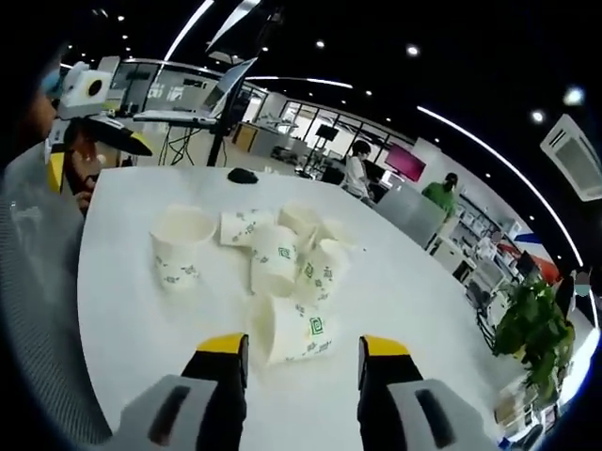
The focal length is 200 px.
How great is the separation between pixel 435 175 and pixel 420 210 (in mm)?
4092

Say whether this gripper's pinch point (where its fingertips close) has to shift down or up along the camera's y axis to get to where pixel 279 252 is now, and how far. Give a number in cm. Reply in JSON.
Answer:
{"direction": "up", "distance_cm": 4.4}

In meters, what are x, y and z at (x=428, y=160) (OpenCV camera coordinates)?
(3.230, -2.120, 3.992)

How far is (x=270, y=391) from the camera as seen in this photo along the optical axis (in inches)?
5.98

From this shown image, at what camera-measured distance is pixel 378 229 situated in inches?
30.91

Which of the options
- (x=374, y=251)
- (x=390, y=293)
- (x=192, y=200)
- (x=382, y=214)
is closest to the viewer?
(x=192, y=200)

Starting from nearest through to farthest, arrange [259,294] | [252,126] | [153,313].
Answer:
[153,313] → [259,294] → [252,126]

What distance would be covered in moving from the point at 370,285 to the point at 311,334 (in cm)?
26.1

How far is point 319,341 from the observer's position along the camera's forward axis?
0.581 feet

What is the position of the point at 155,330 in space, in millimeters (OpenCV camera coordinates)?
(-147, 88, 146)

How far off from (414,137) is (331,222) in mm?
5717

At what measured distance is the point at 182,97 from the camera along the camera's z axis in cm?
373.6

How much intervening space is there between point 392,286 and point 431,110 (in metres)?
3.801

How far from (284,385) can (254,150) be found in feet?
17.174

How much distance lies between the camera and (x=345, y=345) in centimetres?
24.0

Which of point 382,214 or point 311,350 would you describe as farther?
point 382,214

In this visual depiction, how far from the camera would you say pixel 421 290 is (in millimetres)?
491

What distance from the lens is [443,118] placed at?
2.304m

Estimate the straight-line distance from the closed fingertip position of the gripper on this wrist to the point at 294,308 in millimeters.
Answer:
53

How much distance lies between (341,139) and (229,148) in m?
3.139

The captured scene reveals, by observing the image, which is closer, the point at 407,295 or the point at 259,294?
the point at 259,294

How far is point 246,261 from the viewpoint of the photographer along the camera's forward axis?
298 mm

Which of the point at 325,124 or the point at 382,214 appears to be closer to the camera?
the point at 382,214

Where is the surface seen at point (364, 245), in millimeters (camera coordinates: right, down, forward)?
(184, 8, 562)

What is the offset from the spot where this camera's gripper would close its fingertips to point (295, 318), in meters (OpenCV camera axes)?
(-0.017, 0.012, 0.042)

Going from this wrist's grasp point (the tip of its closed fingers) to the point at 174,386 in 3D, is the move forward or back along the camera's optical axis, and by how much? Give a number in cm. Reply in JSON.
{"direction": "back", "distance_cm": 8.0}

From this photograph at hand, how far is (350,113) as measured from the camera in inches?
188.38
